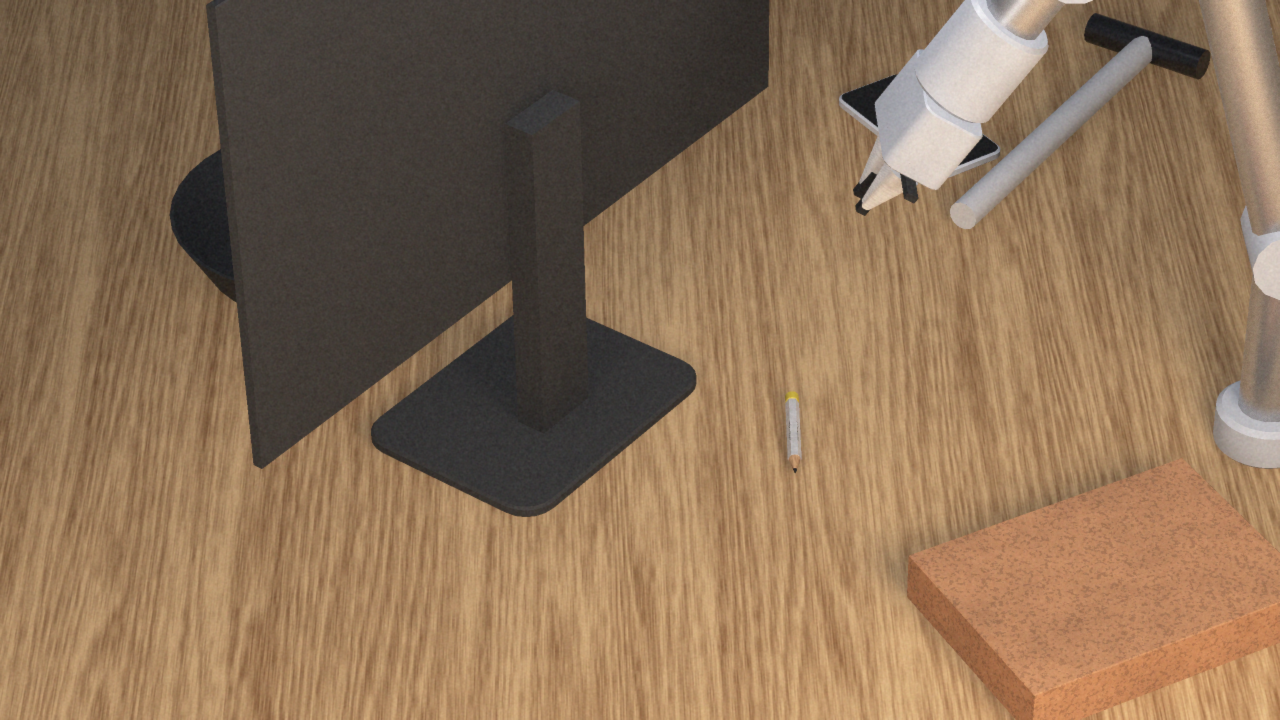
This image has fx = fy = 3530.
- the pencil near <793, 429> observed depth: 266cm
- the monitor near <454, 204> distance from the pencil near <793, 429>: 34cm
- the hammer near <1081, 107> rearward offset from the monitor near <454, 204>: 49cm
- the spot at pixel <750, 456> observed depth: 266cm
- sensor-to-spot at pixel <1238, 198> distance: 292cm
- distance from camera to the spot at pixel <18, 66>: 311cm
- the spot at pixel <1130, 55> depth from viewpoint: 305cm
